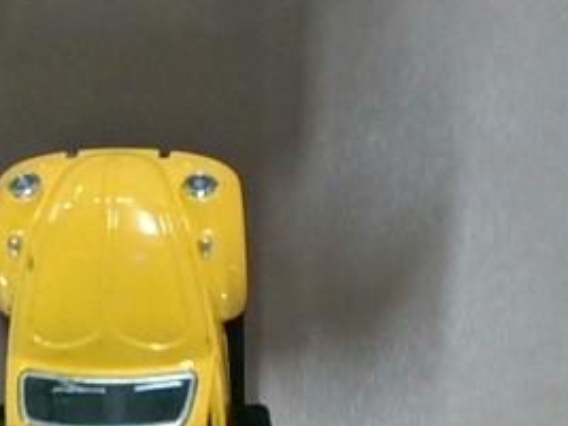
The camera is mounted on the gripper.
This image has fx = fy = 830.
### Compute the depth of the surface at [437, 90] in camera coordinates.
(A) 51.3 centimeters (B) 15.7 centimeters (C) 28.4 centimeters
B

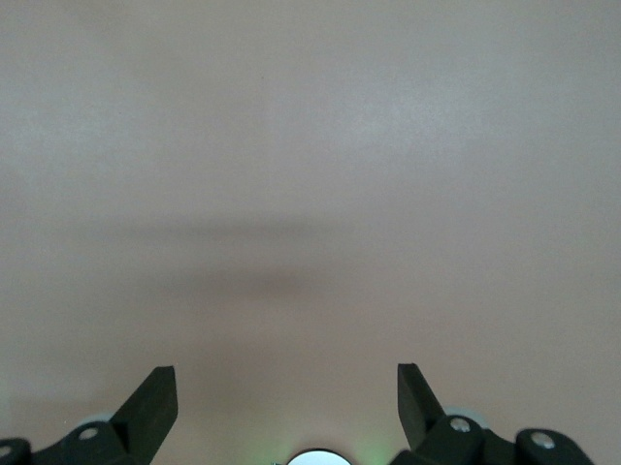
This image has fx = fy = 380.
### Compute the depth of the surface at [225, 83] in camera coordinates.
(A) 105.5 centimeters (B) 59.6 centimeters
B

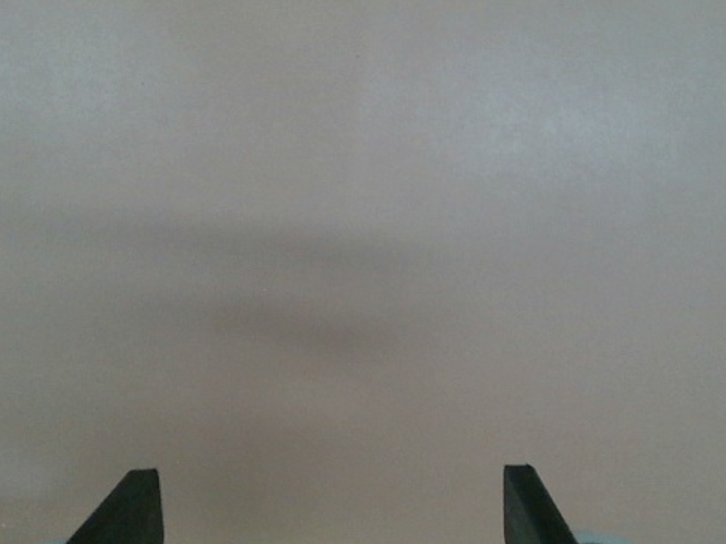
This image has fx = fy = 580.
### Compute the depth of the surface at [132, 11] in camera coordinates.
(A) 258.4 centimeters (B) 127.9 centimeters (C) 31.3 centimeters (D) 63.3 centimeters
D

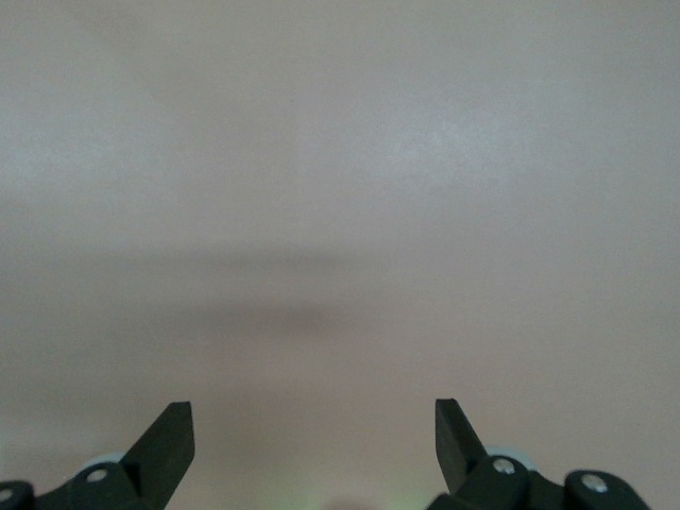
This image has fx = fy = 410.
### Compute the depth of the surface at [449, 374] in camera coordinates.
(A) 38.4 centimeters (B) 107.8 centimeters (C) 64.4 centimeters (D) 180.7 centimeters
C

